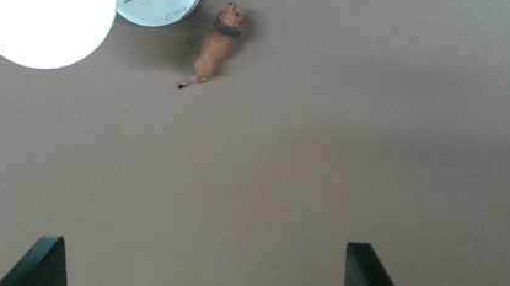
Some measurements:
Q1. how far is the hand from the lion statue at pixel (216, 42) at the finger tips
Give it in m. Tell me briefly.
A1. 0.391 meters from the fingertips.

